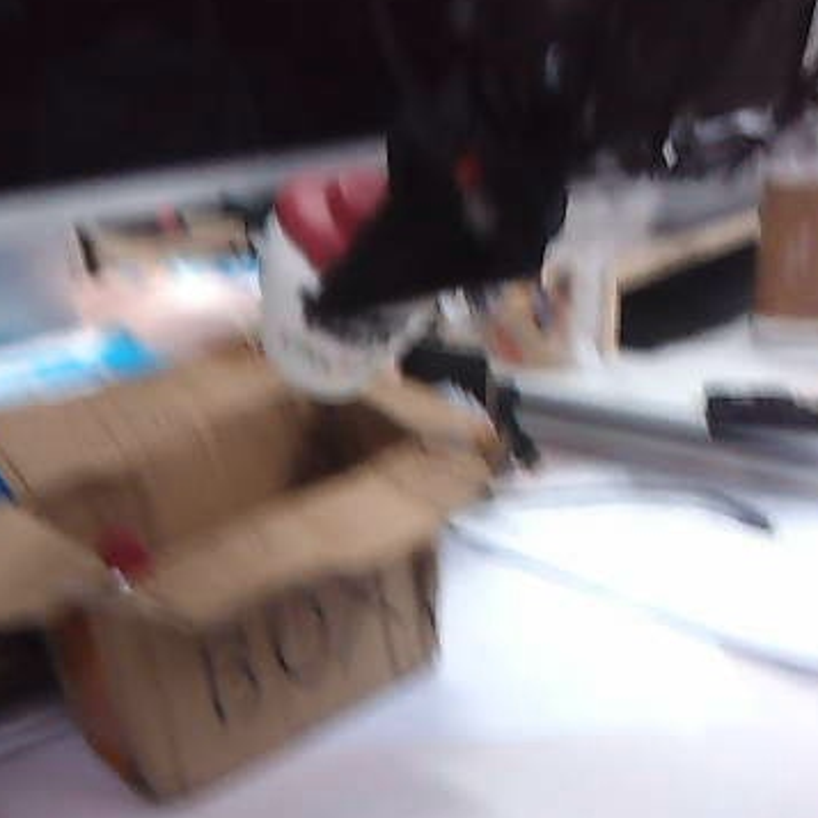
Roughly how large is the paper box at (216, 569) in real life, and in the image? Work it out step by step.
True span ~ 23.7 cm
Edges: (13, 504), (436, 640)
Apparent span = sqrt((436 - 13)**2 + (640 - 504)**2) = 444 px
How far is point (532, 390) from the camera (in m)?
0.908
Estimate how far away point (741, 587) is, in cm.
65.9
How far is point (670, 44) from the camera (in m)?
0.278
